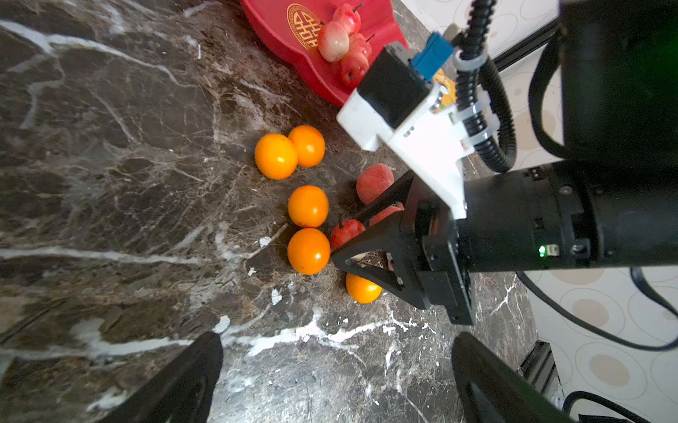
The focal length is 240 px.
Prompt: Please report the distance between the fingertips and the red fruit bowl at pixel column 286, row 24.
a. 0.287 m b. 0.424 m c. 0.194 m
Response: a. 0.287 m

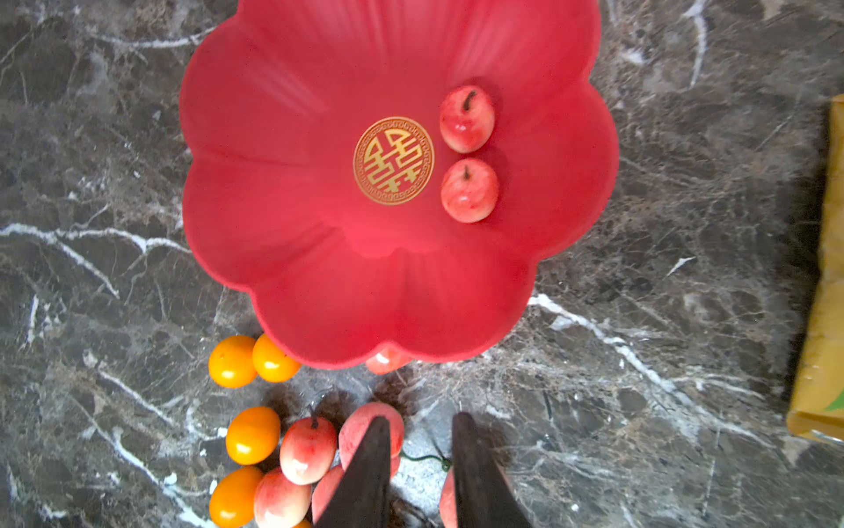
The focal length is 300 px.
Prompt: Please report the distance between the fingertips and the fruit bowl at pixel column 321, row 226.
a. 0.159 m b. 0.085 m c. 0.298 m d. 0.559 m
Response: a. 0.159 m

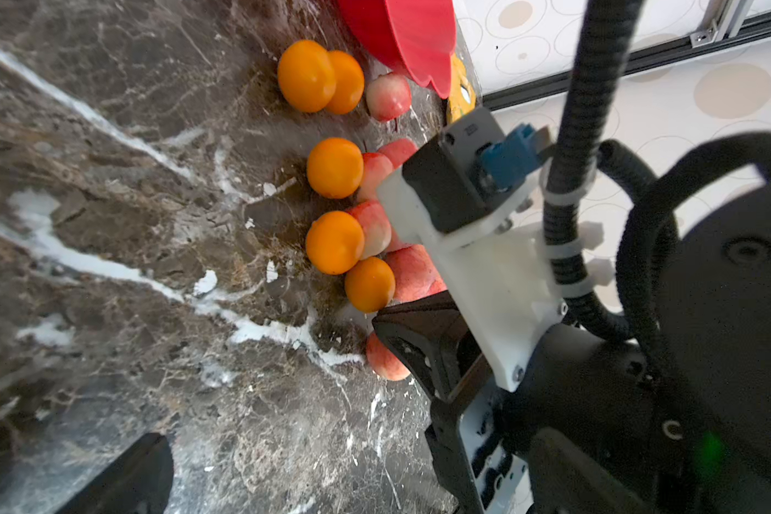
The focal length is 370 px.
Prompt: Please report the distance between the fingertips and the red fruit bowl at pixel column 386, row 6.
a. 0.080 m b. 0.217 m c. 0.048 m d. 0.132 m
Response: b. 0.217 m

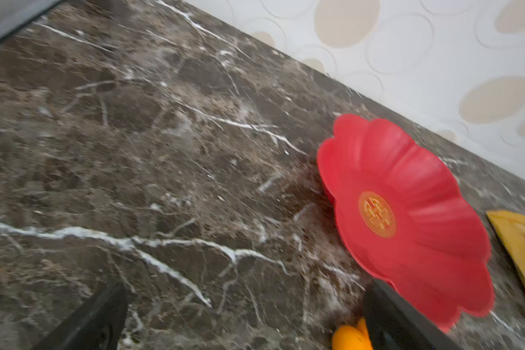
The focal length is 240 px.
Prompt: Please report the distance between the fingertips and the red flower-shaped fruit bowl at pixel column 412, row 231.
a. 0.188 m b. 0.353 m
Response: b. 0.353 m

